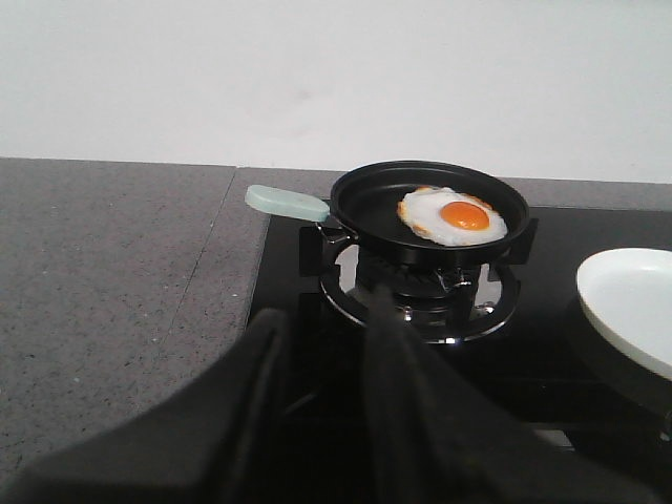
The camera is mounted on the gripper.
| the pale green handle @ (x=269, y=200) major axis length | 6.3 cm |
| closer to camera (the pale green handle @ (x=269, y=200) vs the fried egg @ (x=448, y=217)) | the pale green handle |
| measured depth of the plate @ (x=624, y=284) | 47.9 cm |
